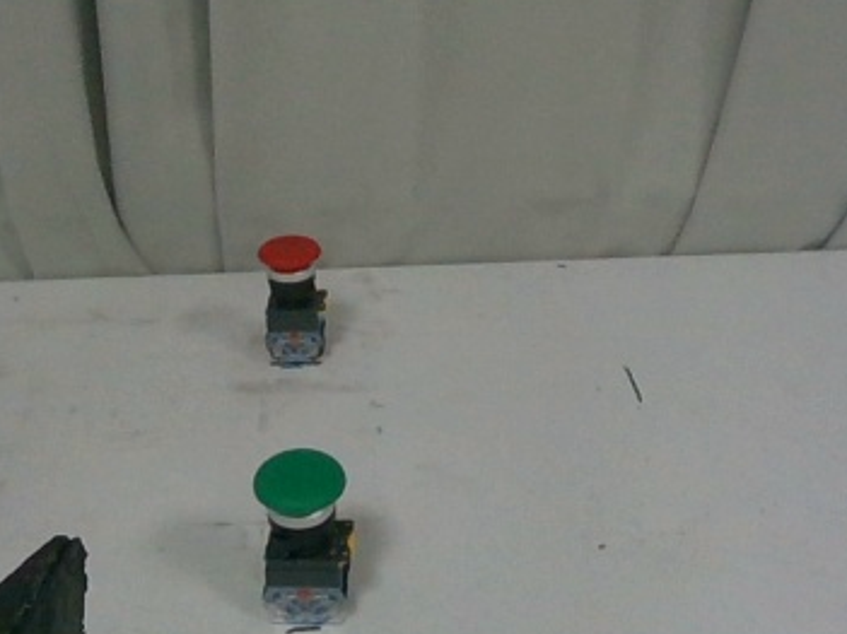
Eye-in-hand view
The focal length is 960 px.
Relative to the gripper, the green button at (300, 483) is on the left.
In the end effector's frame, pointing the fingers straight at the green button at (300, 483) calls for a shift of 35 mm to the left and 182 mm down.
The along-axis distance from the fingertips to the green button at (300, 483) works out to 231 mm.
